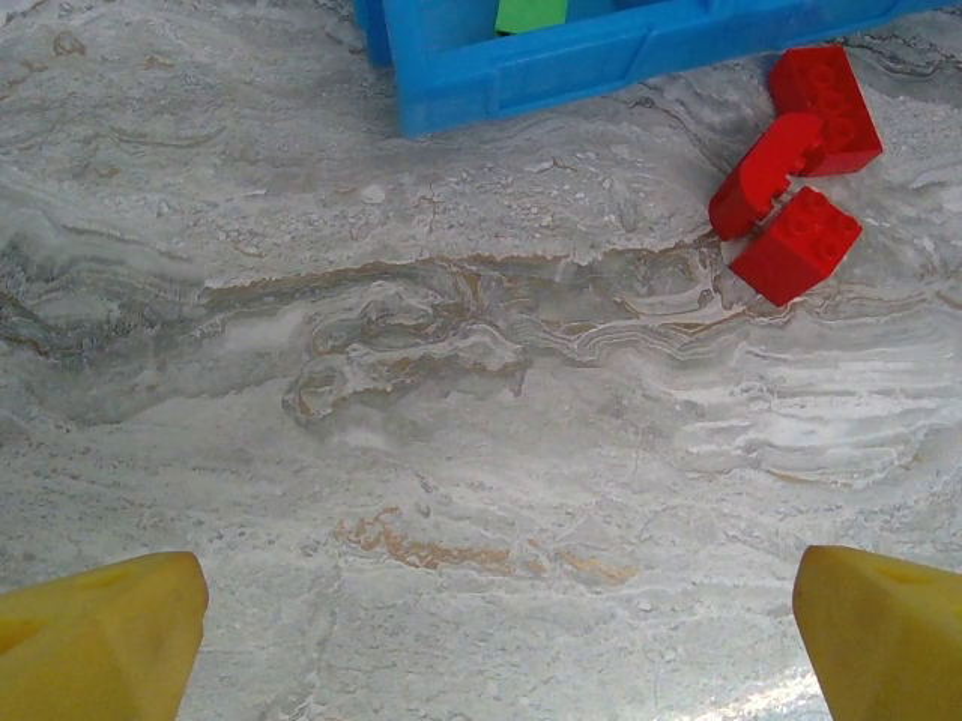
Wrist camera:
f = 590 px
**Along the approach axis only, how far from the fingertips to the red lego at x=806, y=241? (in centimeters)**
18.2

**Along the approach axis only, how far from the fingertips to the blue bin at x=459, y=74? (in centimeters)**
19.3

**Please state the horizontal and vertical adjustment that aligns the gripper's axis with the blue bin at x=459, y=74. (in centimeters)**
1.5 left, 7.4 up

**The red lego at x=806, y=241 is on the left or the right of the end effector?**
right

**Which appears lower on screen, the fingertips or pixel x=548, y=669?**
pixel x=548, y=669

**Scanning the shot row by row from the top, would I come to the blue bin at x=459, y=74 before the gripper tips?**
yes

